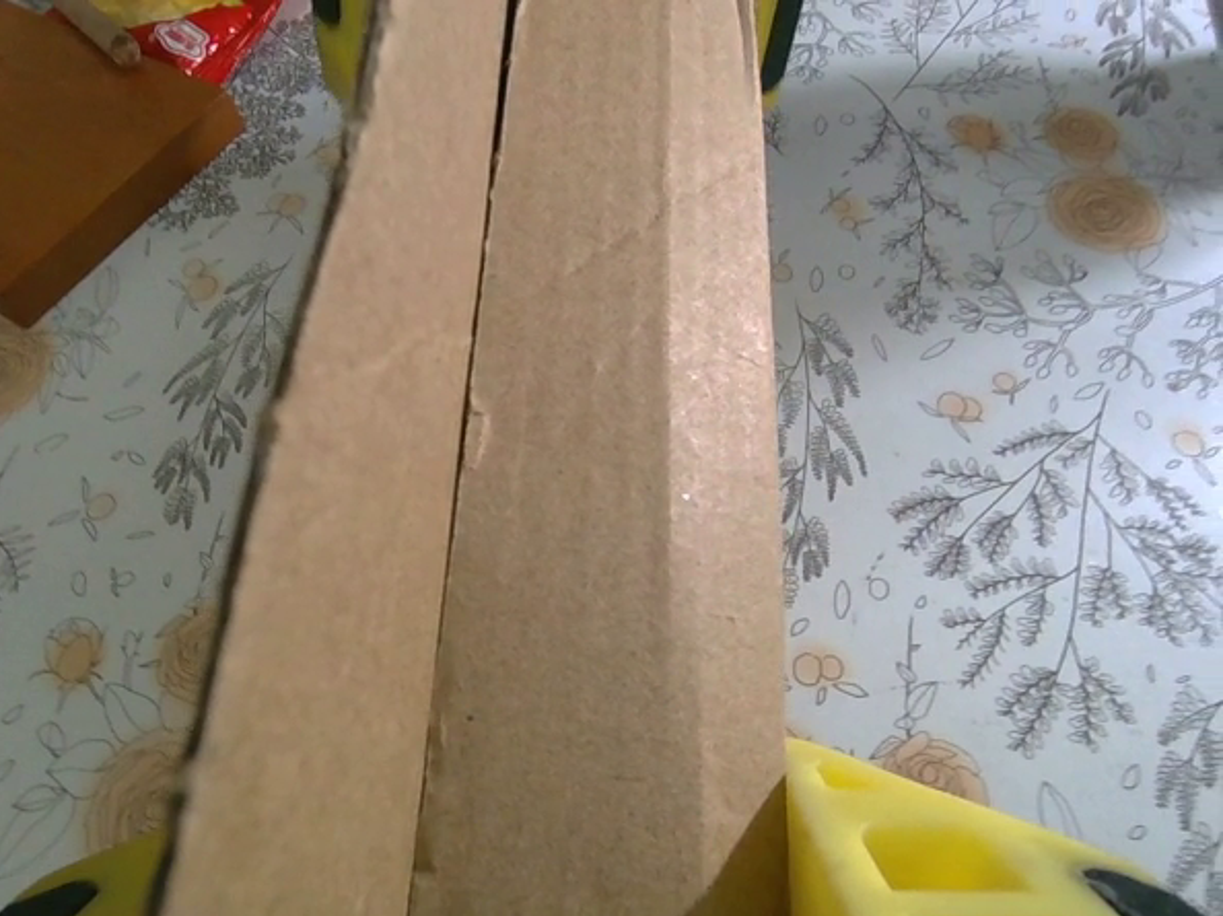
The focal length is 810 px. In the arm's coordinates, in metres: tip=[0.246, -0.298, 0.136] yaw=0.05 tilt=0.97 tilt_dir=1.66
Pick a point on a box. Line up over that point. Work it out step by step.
Box: at (488, 762)
Going straight down, the gripper lands at: (586, 788)
Gap right in the picture ≈ -0.007 m
Gap up in the picture ≈ -0.002 m
Picture right, in the arm's axes = (cos(yaw), sin(yaw)) = (cos(0.05), sin(0.05)) = (0.999, 0.050)
Picture up, in the arm's axes = (-sin(yaw), cos(yaw)) = (-0.050, 0.999)
Move = gap right · picture right + gap up · picture up = -0.007 · (0.999, 0.050) + (-0.002) · (-0.050, 0.999) = (-0.007, -0.002) m
Goal = tip + move = (0.246, -0.298) + (-0.007, -0.002) = (0.239, -0.300) m
Length of the move = √((-0.007)² + (-0.002)²) = 0.007 m
Lined up before the move (within 0.02 m)? 0.007 < 0.02, so yes
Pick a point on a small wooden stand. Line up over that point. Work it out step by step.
Small wooden stand: at (62, 149)
Going straight down, the gripper lands at: (586, 788)
Gap right in the picture ≈ -0.202 m
Gap up in the picture ≈ 0.251 m
Picture right, in the arm's axes = (cos(yaw), sin(yaw)) = (cos(0.05), sin(0.05)) = (0.999, 0.050)
Picture up, in the arm's axes = (-sin(yaw), cos(yaw)) = (-0.050, 0.999)
Move = gap right · picture right + gap up · picture up = -0.202 · (0.999, 0.050) + 0.251 · (-0.050, 0.999) = (-0.214, 0.241) m
Goal = tip + move = (0.246, -0.298) + (-0.214, 0.241) = (0.032, -0.057) m
Length of the move = √((-0.214)² + 0.241²) = 0.322 m
Lined up before the move (within 0.02 m)? 0.322 ≥ 0.02, so no
